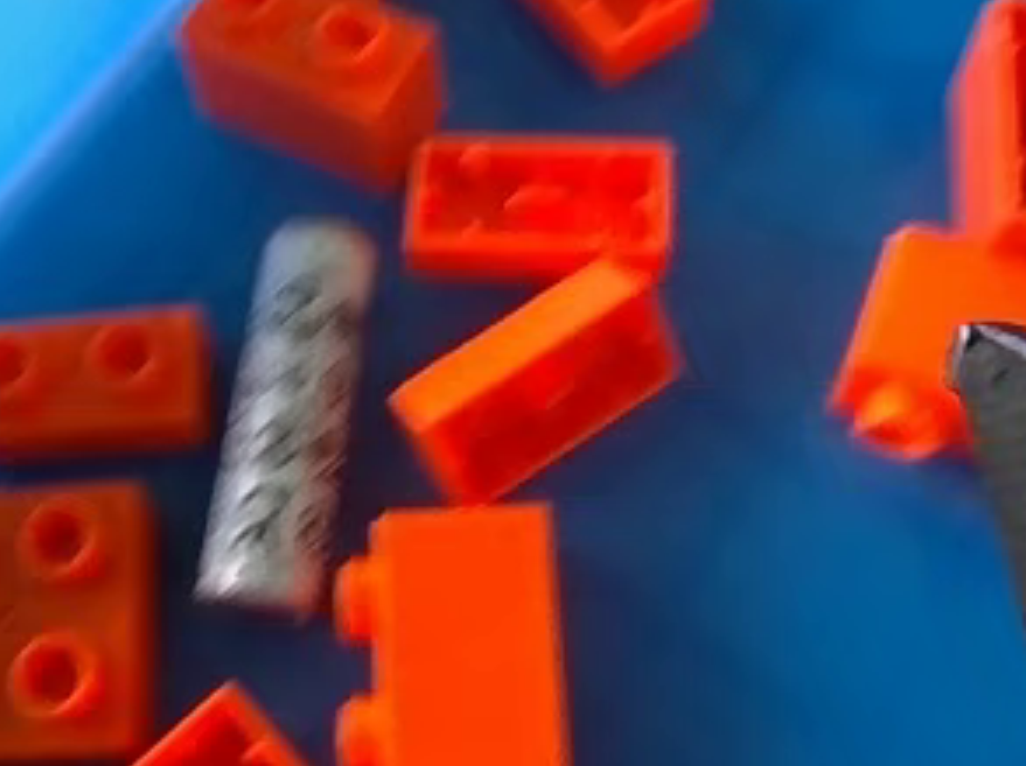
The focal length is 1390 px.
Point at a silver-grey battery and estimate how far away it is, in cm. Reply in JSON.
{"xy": [274, 498], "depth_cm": 15.0}
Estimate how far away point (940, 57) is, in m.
0.176
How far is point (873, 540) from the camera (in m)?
0.149
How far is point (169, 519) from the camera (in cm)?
16.2
